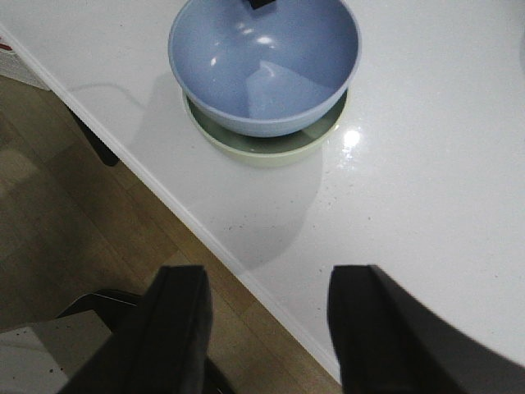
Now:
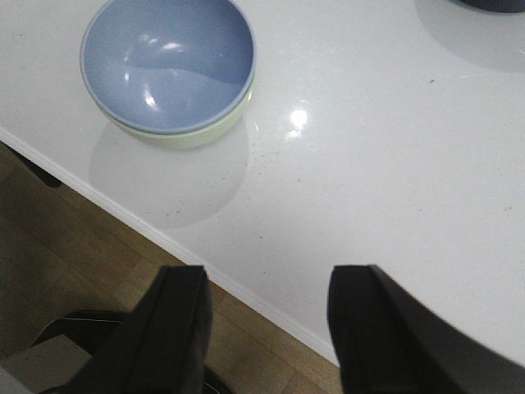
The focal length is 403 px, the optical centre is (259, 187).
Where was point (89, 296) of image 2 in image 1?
[121, 277]
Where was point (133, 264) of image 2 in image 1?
[168, 254]
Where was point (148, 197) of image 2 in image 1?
[215, 206]
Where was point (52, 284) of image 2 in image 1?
[90, 257]
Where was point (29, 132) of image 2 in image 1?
[113, 121]
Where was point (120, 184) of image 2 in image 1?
[189, 187]
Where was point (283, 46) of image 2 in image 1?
[374, 77]
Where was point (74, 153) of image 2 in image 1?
[151, 149]
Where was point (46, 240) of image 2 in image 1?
[92, 214]
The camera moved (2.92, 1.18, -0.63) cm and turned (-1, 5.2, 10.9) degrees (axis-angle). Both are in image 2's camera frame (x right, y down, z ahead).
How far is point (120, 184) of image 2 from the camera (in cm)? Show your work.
Match in image 1: (189, 187)
Lens distortion: small
With the camera's turn undone = (189, 187) rotated by (1, -5.2, -10.9) degrees = (151, 197)
Parallax in x = 151 - 120 = 31 px
Pixels from centre = 151 - 259 = -108 px
Depth = (focal length · move right - pixels from centre · move ahead) / parallax = (403 · 2.92 - (-108) · (-0.63)) / 31 = (1176.76 - 68.04) / 31 = 1108.72 / 31 = 35.8 cm
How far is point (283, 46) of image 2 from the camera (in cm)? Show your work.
Match in image 1: (374, 77)
Lens distortion: small
With the camera's turn undone = (374, 77) rotated by (1, -5.2, -10.9) degrees = (313, 56)
Parallax in x = 313 - 283 = 30 px
Pixels from centre = 313 - 259 = 54 px
Depth = (focal length · move right - pixels from centre · move ahead) / parallax = (403 · 2.92 - 54 · (-0.63)) / 30 = (1176.76 - (-34.02)) / 30 = 1210.78 / 30 = 40.4 cm
